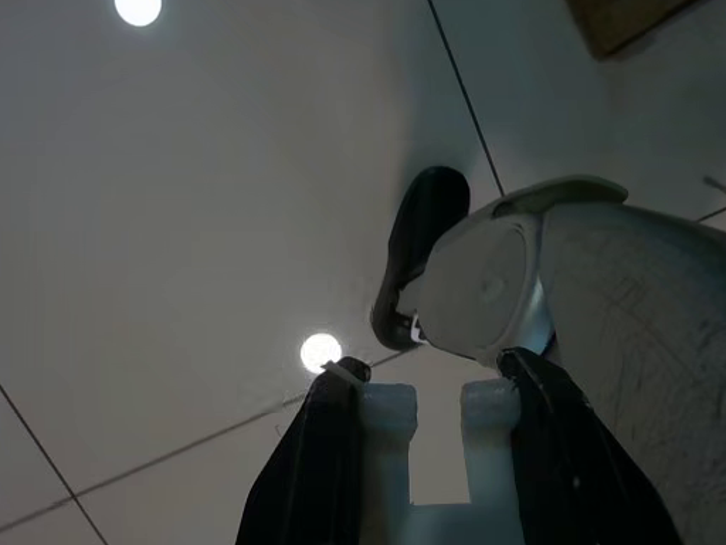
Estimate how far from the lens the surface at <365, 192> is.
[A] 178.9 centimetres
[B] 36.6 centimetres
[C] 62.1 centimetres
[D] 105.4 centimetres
C
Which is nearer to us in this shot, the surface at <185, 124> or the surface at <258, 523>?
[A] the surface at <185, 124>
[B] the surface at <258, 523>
B
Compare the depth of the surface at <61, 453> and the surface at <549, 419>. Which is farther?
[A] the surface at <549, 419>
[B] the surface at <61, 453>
B
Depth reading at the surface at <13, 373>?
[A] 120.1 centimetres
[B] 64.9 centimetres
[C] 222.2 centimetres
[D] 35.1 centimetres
B
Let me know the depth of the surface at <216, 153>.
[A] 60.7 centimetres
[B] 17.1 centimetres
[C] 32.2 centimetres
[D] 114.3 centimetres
A
